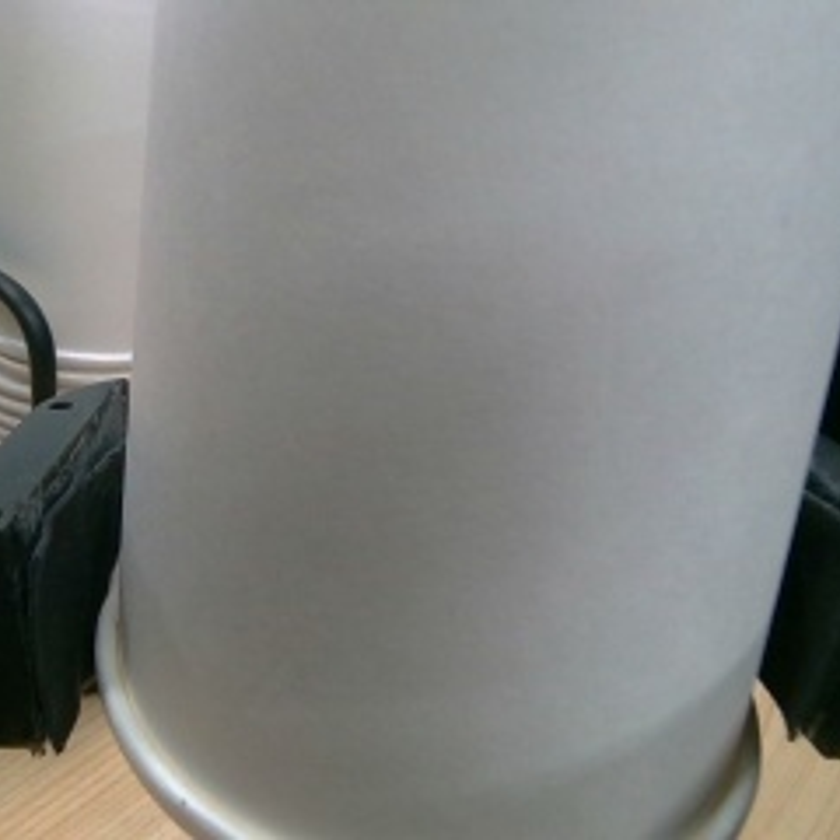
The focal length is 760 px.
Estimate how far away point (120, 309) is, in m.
0.199
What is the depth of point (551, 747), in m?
0.062
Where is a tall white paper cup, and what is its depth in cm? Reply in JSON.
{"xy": [505, 204], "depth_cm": 5.0}
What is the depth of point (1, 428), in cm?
21.4
